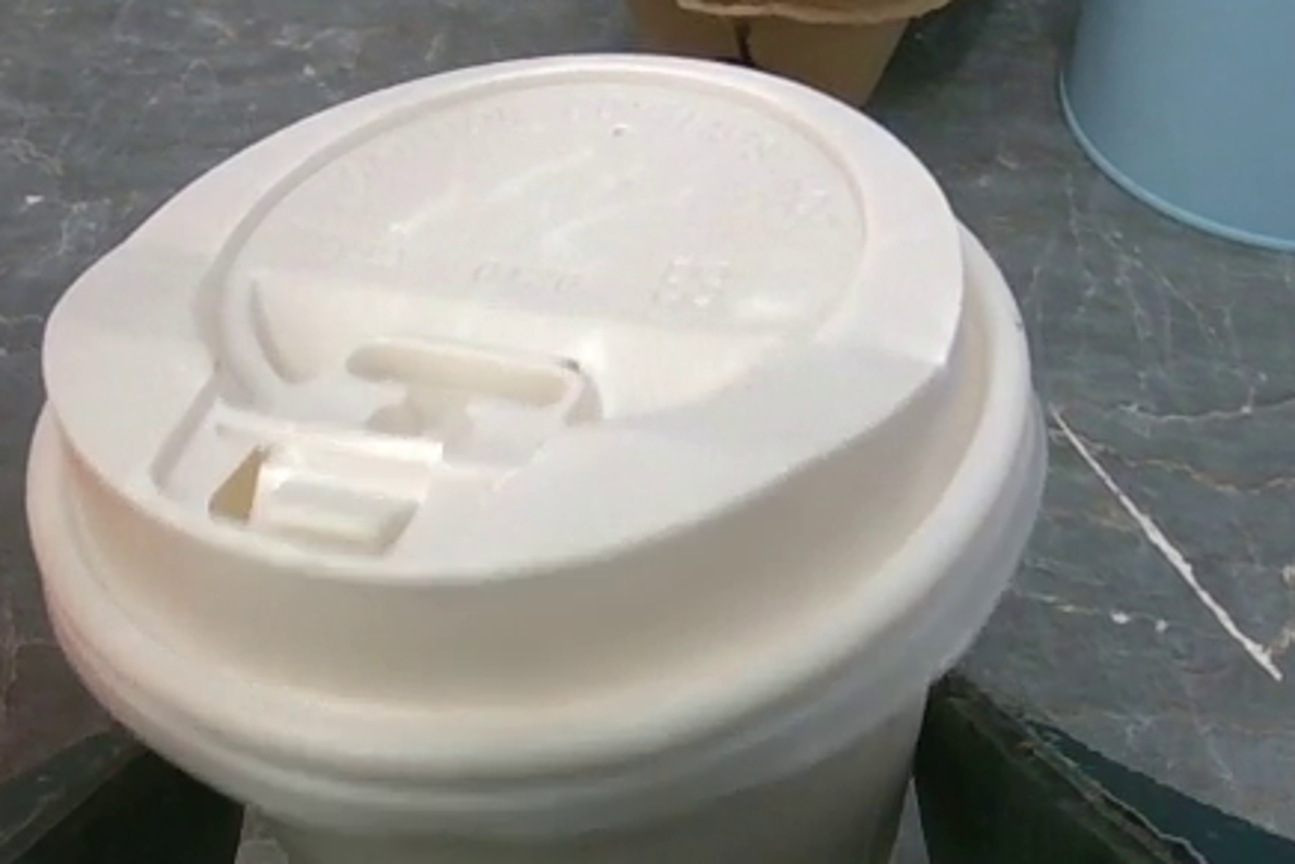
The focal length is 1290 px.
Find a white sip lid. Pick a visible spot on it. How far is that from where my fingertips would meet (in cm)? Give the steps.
Where the fingertips would meet: at (576, 692), depth ≈ 15.0 cm
White sip lid: at (530, 467), depth ≈ 9.1 cm
Forward = object depth - fingertip depth = 9.1 - 15.0 = -5.9 cm
Right of the fingertips ≈ -0.3 cm
Down from the fingertips ≈ -2.2 cm
Distance = √(forward² + right² + down²) = √((-5.9)² + (-0.3)² + (-2.2)²) = 6.3 cm
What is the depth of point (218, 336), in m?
0.109
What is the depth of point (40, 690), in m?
0.238
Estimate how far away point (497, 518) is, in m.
0.087
